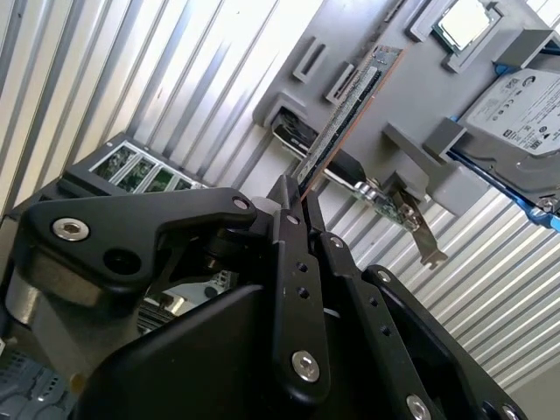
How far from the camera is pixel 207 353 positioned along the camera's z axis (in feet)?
0.208

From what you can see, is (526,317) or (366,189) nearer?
(366,189)

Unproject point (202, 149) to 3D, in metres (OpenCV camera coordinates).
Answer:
(-0.079, -0.062, 0.355)

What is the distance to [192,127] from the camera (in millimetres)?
344

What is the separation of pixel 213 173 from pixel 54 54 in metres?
0.179

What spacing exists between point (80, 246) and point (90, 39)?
318 mm

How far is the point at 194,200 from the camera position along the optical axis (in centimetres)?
9.7

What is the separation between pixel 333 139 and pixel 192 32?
0.767 feet

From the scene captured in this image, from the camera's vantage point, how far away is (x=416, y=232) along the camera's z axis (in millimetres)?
308

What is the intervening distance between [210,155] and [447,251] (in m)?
0.306

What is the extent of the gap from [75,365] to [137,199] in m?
0.038

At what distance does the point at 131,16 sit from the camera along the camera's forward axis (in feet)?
0.981

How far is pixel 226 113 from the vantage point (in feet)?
1.113

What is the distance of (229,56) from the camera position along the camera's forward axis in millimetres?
315

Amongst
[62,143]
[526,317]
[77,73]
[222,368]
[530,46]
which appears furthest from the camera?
[526,317]

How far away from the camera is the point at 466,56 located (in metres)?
0.305

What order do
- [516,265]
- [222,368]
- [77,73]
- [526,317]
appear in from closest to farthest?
[222,368] → [77,73] → [516,265] → [526,317]

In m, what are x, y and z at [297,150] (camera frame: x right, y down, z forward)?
(0.014, -0.047, 0.278)

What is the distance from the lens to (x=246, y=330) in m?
0.073

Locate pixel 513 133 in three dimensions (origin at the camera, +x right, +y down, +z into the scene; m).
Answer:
(0.186, -0.060, 0.272)

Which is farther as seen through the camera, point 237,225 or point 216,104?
point 216,104

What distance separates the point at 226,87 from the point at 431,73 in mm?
193

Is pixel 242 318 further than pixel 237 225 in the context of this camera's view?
No
